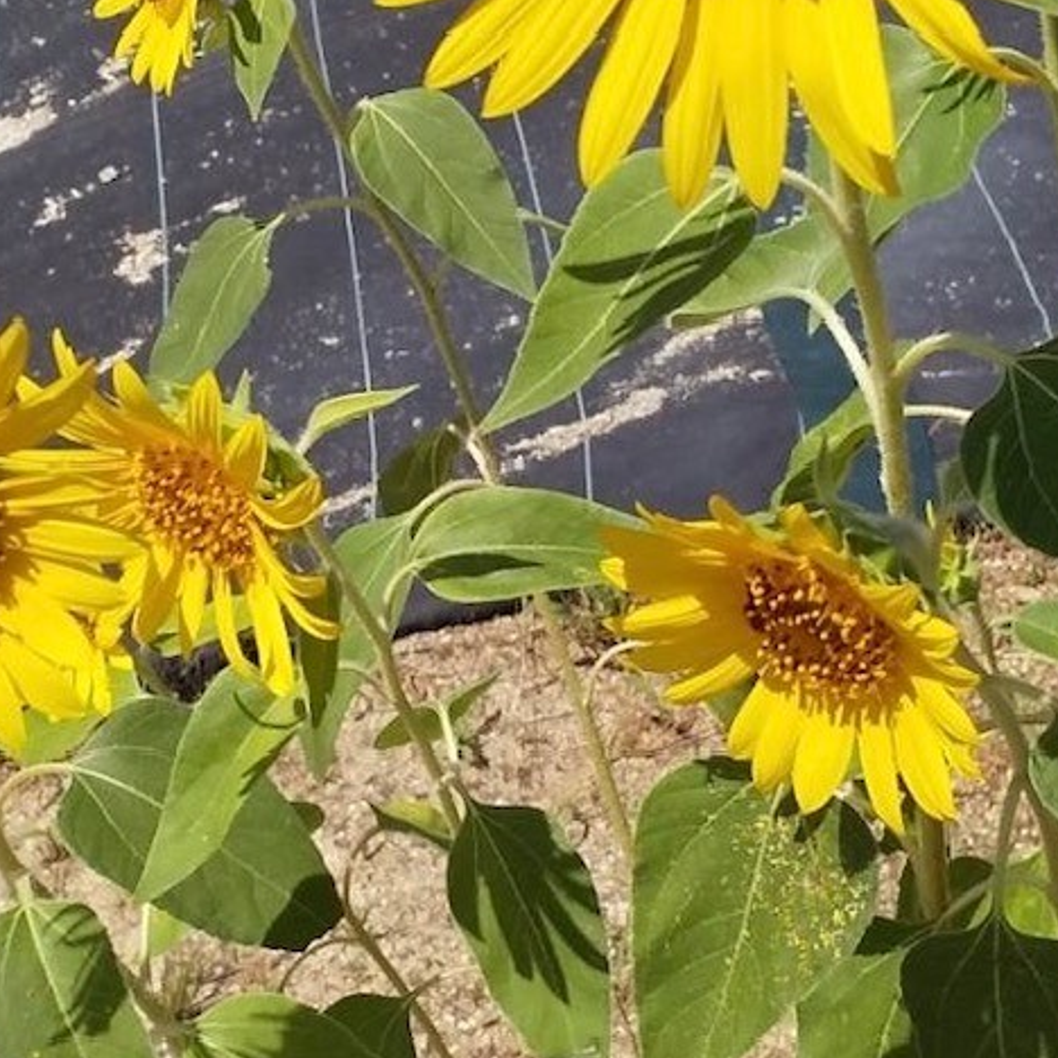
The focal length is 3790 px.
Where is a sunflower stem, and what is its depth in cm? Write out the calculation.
Pixel: (873, 340)
Opposite edges: (837, 163), (905, 512)
Span in pixels = √((905 − 837)² + (512 − 163)²) = 356 px
Actual span ≈ 7.4 cm
Distance = focal length × actual span ÷ span in pixels = 3790 × 7.4 ÷ 356 = 78.8 cm
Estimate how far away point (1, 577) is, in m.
0.804
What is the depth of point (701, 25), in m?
0.721
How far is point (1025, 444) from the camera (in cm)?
76.7
